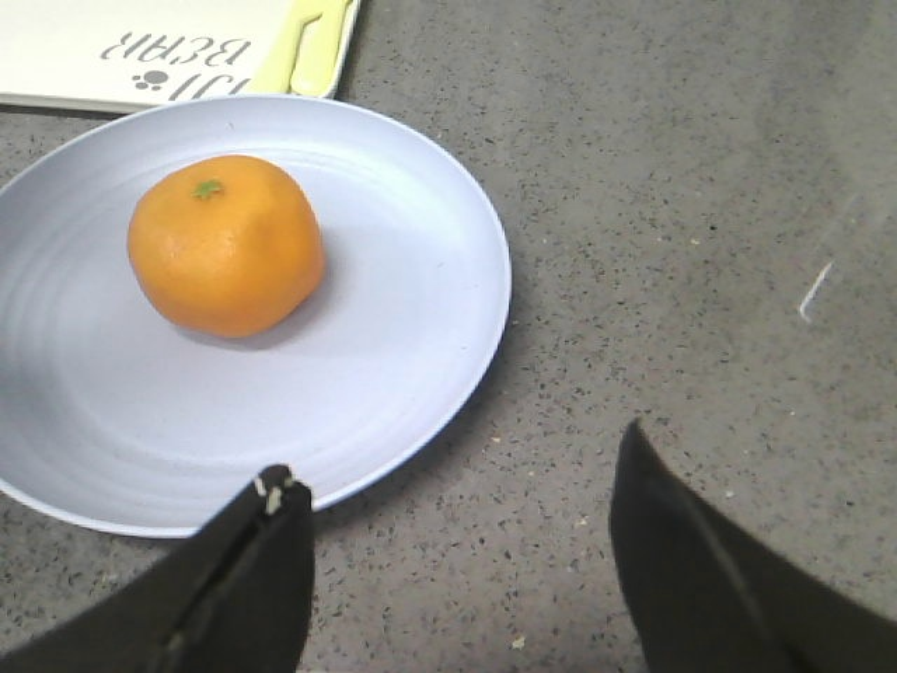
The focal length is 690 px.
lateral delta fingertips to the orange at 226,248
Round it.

3 inches to the left.

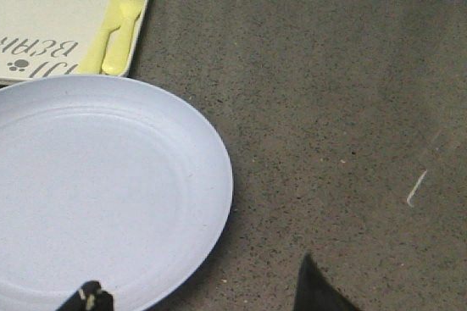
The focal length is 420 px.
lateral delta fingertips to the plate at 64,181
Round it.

4 inches to the left.

